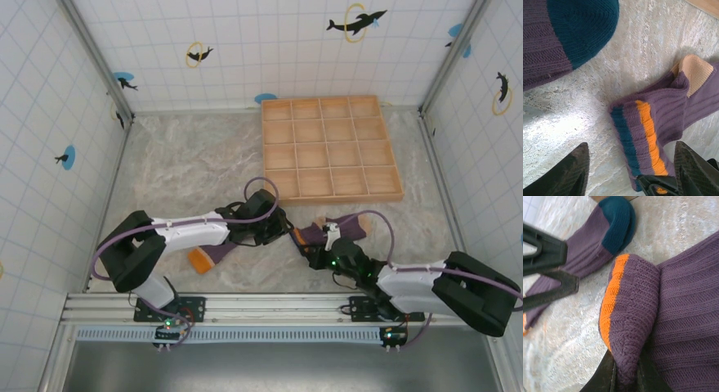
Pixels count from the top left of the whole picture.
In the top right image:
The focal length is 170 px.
> left/right distance from the fingertips to the teal-toed sock @ (543, 26)
Roughly is fine.
left 5 cm
> Measure how far the tan-toed sock @ (704, 91) is from the gripper's fingertips. Roughly is fine.
~17 cm
> remaining TCP advance to the teal-toed sock @ (543, 26)? Roughly is fine.
~2 cm
